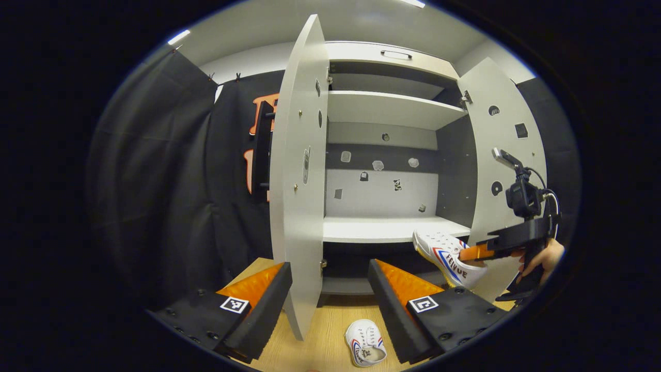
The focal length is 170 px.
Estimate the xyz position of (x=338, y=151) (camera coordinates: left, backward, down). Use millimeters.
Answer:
(-31, -579, -152)

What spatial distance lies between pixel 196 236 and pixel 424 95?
4.223ft

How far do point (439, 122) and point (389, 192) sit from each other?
37.2cm

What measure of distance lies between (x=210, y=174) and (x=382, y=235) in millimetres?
853

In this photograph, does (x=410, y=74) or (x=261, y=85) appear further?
(x=261, y=85)

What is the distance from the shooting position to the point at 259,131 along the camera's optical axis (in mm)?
165

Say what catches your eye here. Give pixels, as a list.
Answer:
- wooden floor [330,330]

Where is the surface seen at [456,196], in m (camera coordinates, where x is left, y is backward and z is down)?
(-0.423, -0.432, 0.030)

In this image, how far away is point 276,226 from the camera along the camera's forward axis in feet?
0.444

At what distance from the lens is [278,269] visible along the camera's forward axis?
12.4 centimetres

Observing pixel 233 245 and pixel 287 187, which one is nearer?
pixel 287 187

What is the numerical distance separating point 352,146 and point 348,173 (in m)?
0.115

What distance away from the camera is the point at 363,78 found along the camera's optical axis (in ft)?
1.635

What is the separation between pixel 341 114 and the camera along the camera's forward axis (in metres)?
0.533

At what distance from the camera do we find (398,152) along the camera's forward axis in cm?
56.8

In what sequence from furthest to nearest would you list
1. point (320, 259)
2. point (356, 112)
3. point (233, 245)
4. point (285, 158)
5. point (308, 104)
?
1. point (233, 245)
2. point (356, 112)
3. point (320, 259)
4. point (308, 104)
5. point (285, 158)

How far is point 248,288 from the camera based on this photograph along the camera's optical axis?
8.5 cm

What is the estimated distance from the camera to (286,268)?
0.421 ft
